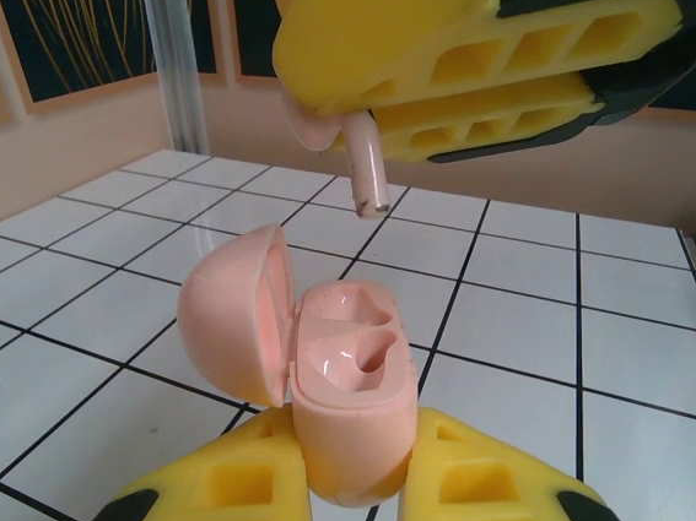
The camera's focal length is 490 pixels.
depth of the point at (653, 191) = 57.7 centimeters
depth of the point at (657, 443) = 28.9 centimeters
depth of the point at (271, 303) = 8.4 centimeters
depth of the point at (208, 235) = 50.9 centimeters
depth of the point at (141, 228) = 52.4 centimeters
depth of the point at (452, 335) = 37.3 centimeters
